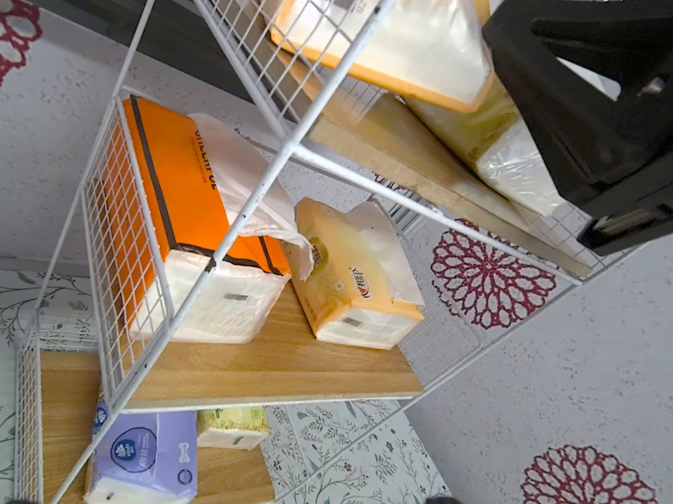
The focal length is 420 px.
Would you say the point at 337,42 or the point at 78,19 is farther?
the point at 78,19

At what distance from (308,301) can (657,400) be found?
583 millimetres

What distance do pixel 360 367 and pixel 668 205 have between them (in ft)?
0.762

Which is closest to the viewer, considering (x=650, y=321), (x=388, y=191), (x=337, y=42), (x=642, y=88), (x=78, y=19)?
(x=337, y=42)

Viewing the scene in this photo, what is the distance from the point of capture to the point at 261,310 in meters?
0.267

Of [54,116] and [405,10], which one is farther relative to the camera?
[54,116]

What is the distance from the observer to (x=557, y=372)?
2.495ft

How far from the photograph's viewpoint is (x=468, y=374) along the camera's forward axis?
842 millimetres

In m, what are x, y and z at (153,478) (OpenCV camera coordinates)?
(-0.173, 0.202, 0.357)

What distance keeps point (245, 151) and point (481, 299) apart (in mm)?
648

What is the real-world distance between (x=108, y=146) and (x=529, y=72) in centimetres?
25.7

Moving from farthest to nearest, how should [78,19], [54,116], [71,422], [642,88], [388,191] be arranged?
[54,116] → [71,422] → [78,19] → [642,88] → [388,191]

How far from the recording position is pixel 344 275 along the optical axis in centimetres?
35.4

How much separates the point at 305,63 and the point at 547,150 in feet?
0.392

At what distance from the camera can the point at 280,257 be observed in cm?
26.8

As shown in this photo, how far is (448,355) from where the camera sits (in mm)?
871

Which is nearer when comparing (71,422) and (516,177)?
(516,177)

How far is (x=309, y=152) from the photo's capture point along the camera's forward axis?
144 millimetres

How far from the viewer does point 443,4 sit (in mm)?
188

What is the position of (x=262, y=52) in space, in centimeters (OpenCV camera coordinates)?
(-3.1, -7.5, 17.1)

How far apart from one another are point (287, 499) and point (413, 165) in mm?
494

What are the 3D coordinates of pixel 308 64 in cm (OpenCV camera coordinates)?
(-1.2, -6.4, 16.0)

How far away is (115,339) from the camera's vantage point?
22.8 centimetres
